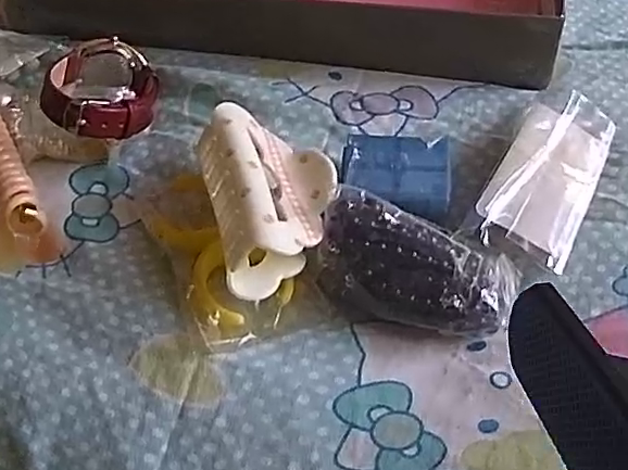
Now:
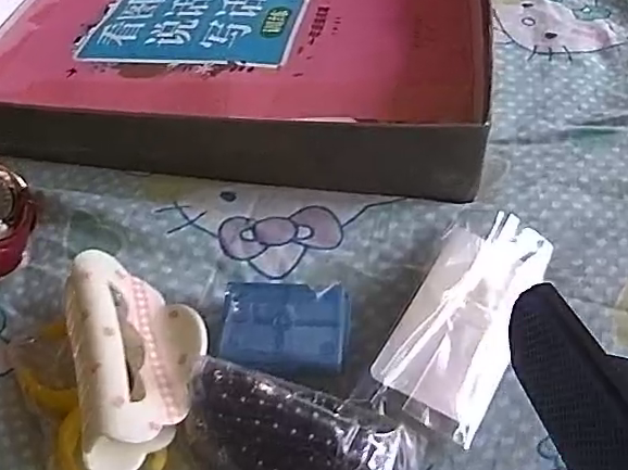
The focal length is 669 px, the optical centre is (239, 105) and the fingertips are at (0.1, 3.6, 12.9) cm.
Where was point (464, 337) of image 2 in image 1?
[551, 185]
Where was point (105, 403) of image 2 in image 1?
[257, 221]
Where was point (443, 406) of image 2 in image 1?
[538, 239]
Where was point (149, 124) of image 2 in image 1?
[263, 6]
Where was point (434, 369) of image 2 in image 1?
[528, 208]
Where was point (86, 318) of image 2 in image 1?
[230, 156]
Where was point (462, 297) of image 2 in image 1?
[547, 154]
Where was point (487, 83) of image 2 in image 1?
out of view
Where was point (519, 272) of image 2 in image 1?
[591, 142]
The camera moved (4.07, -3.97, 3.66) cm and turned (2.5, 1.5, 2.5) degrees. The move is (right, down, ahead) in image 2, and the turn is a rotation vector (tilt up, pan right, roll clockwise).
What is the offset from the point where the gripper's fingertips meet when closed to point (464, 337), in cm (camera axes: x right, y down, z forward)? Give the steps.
Same point in image 1: (551, 185)
Lens distortion: too large to triangulate
Depth ≈ 20.0 cm
Right of the camera ≈ 7.3 cm
Down from the camera ≈ 7.5 cm
From the fingertips = (right, down, depth) - fingertips = (7.3, 7.5, 20.0) - (0.1, 3.6, 12.9) = (7.2, 3.9, 7.1) cm
Between the fingers? no
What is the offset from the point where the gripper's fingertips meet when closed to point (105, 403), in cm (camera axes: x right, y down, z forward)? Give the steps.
Same point in image 1: (257, 221)
Lens distortion: too large to triangulate
Depth ≈ 17.8 cm
Right of the camera ≈ -3.9 cm
Down from the camera ≈ 8.7 cm
From the fingertips = (right, down, depth) - fingertips = (-3.9, 8.7, 17.8) - (0.1, 3.6, 12.9) = (-4.0, 5.1, 4.9) cm
Between the fingers? no
